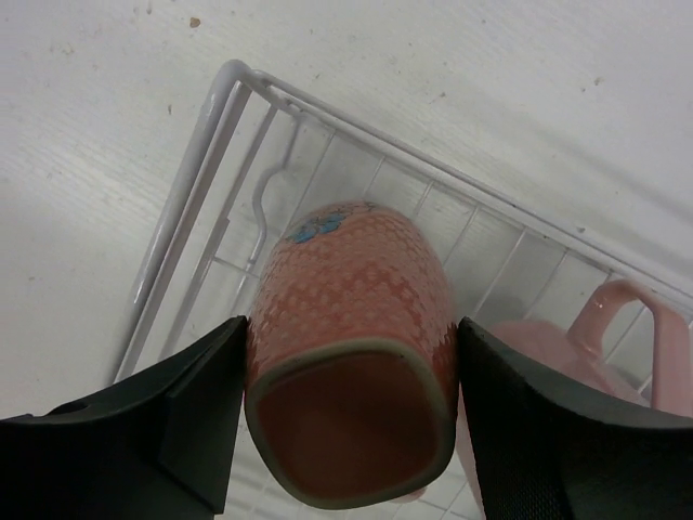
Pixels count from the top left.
1. What's the depth of the salmon cup @ (347,326) in this frame, in m? Just the number.
0.105
2. What's the depth of the pink mug @ (590,322) in this frame, in m? Just the number.
0.198
3. What's the depth of the spot at pixel (597,70) in this frame, in m? Just the number.
0.231
4. What's the depth of the spot at pixel (219,18) in this frame, in m? Just the number.
0.223
5. What's the depth of the spot at pixel (343,56) in this frame, in m? Just the number.
0.229
6. What's the depth of the spot at pixel (523,164) in this frame, in m? Just the number.
0.244
7. The pink mug @ (590,322) and the salmon cup @ (347,326): distance, in m? Just the number.
0.146
8. Is the spot at pixel (539,185) located more distant from the camera compared to the spot at pixel (306,276)?
yes
